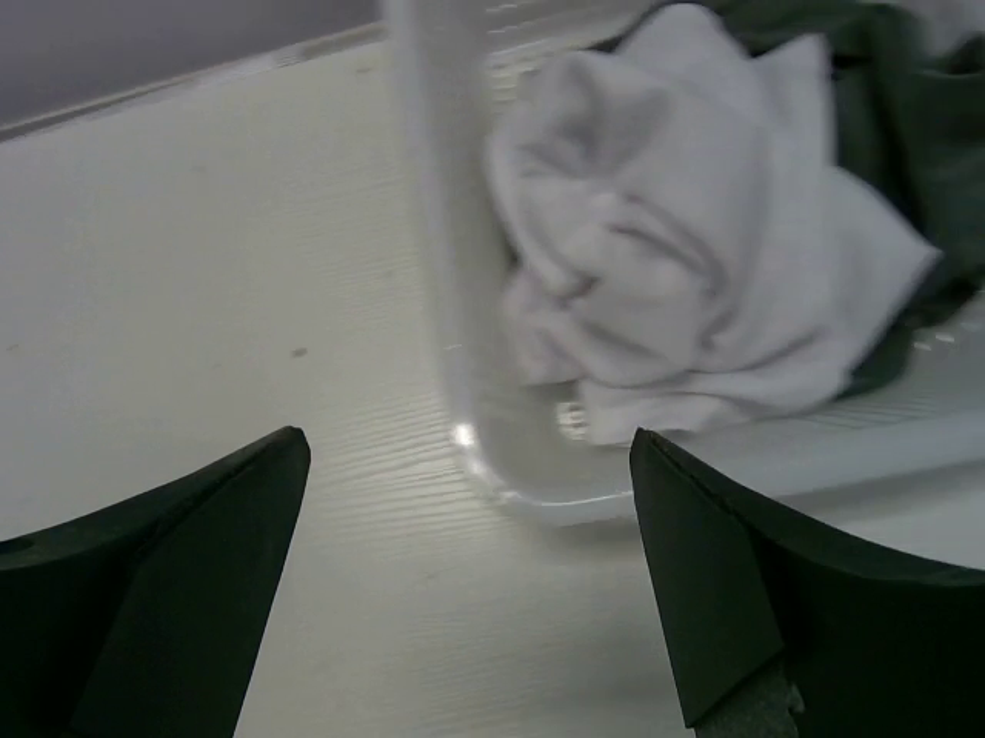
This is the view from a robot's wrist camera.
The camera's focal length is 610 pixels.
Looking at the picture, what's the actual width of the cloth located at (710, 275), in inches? 6
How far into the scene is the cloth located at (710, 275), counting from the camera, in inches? 10
